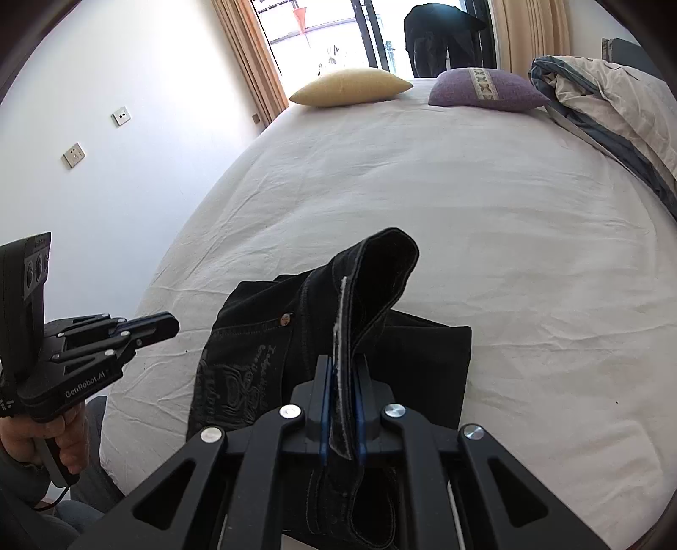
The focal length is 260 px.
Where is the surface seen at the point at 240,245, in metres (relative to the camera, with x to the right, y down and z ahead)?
(-0.148, -0.076, 0.377)

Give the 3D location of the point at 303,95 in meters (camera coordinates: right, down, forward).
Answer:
(-0.117, -0.696, 0.713)

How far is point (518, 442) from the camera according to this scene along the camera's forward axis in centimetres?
15.7

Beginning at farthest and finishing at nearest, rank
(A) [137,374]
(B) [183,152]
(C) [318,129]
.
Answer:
(B) [183,152] → (C) [318,129] → (A) [137,374]

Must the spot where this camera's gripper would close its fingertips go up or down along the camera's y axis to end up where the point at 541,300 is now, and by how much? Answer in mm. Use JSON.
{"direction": "up", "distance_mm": 30}

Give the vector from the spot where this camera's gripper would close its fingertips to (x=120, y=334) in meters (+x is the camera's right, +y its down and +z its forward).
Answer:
(-0.153, -0.008, 0.006)

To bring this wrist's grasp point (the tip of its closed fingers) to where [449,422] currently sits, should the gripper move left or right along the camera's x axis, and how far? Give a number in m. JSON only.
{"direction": "right", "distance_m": 0.084}

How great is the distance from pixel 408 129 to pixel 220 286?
0.55 metres

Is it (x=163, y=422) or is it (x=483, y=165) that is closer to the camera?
(x=163, y=422)

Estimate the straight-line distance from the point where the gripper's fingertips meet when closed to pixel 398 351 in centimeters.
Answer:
8.4

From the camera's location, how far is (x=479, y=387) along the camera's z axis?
0.645 ft

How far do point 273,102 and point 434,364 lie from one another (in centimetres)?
261.8

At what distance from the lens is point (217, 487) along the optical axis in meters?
0.05

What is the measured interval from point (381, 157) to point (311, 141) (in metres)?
0.22

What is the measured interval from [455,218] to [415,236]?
7.1 centimetres

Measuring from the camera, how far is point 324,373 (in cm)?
10.0

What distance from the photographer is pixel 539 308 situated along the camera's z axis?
0.22m

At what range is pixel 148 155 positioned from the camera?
977 millimetres

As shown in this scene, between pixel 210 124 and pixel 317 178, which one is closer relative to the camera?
pixel 317 178

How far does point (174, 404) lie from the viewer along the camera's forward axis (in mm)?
243

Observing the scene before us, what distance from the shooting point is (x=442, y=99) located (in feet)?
2.06

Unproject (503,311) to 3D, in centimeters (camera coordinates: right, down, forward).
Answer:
(17.3, 1.7, 23.0)

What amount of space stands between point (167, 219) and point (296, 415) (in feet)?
5.12

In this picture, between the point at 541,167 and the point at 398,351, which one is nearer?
the point at 398,351

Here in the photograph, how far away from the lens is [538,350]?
0.20m

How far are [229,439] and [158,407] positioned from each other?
0.896 feet

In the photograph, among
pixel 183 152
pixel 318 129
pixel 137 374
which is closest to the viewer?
pixel 137 374
